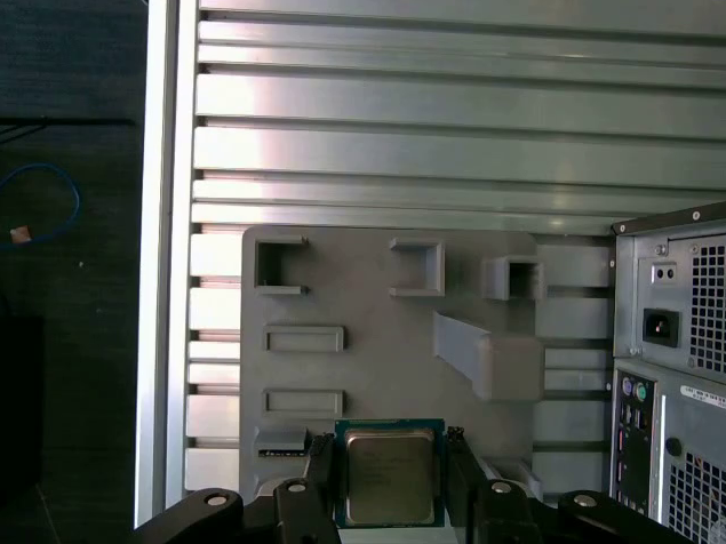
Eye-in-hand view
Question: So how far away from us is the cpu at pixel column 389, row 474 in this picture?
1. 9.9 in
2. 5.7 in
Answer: 2

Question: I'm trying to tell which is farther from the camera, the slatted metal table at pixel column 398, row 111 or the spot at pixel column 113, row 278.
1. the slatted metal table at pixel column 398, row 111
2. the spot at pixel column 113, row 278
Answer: 2

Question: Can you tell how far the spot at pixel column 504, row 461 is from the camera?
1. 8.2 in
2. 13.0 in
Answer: 2

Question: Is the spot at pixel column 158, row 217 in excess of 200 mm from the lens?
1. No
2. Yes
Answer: 2

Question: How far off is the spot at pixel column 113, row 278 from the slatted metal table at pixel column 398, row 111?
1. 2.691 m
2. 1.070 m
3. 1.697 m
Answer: 2

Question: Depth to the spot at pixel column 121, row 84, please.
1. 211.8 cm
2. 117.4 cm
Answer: 2

